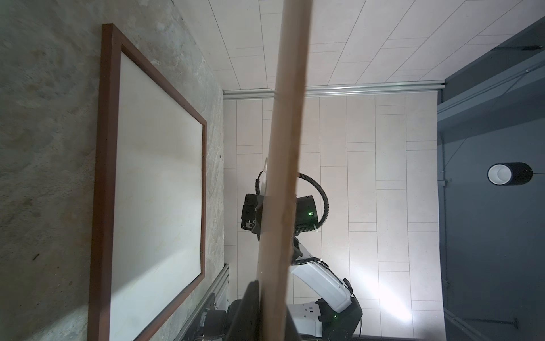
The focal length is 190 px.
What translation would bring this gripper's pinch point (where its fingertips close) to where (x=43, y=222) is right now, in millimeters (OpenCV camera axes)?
(-210, -12, 87)

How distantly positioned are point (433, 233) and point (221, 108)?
1001 mm

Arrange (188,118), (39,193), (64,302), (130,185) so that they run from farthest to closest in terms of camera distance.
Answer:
(188,118)
(130,185)
(64,302)
(39,193)

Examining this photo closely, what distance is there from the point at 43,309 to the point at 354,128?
944mm

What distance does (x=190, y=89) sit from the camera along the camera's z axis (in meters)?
0.476

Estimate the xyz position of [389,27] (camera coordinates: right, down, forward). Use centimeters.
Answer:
(32.8, -37.2, 50.2)

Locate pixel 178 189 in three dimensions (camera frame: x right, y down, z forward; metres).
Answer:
(-0.190, 0.023, 0.421)

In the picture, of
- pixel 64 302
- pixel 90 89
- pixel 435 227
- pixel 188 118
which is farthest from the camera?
pixel 435 227

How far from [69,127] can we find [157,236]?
0.208 meters

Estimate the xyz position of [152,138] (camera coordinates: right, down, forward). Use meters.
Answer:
(-0.197, -0.065, 0.334)

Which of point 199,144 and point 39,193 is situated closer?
point 39,193

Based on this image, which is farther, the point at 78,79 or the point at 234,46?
the point at 234,46

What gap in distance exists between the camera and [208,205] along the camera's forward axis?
2.013 feet

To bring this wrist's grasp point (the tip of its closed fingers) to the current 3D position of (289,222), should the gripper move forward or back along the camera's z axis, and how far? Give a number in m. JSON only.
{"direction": "back", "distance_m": 0.039}

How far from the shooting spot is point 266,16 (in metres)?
0.460

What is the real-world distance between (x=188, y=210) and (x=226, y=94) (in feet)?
1.861

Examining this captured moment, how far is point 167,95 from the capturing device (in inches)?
15.02

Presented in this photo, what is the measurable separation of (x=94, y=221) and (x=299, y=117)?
0.957 ft

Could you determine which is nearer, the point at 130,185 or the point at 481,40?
the point at 130,185

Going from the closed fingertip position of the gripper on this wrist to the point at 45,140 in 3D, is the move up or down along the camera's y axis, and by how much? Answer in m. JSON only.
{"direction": "up", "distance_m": 0.086}

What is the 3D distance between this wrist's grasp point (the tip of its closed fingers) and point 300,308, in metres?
0.522

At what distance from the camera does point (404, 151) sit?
0.815 metres

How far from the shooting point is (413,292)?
0.810 metres

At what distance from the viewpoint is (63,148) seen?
0.647 feet

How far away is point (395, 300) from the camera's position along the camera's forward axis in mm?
817

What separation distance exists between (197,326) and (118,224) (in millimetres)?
399

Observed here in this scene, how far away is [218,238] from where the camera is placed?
0.728 meters
